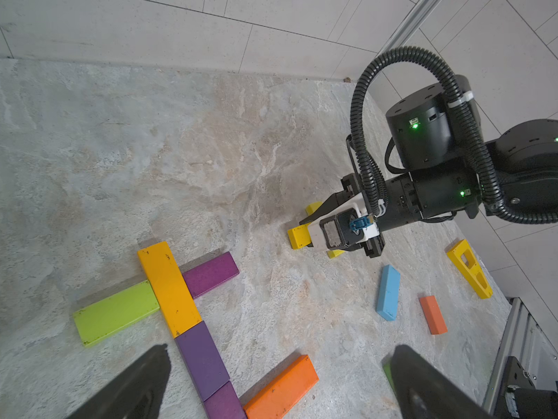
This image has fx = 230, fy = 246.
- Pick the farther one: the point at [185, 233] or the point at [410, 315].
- The point at [410, 315] is farther.
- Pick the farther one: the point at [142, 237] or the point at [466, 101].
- The point at [142, 237] is farther.
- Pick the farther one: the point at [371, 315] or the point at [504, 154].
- The point at [371, 315] is farther.
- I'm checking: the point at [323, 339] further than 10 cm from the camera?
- yes
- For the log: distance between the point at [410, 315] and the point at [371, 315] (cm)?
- They're about 9.1 cm apart.
